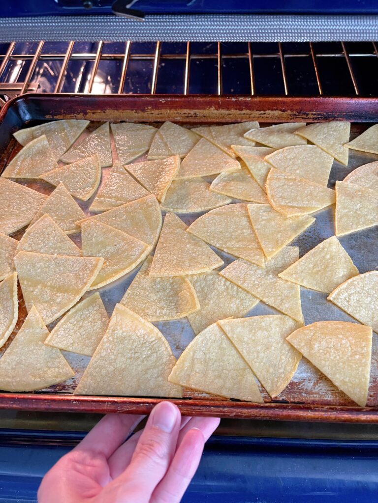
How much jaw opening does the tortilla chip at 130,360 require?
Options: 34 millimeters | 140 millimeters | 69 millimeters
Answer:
69 millimeters
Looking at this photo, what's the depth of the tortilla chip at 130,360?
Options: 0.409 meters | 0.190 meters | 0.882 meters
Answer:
0.409 meters
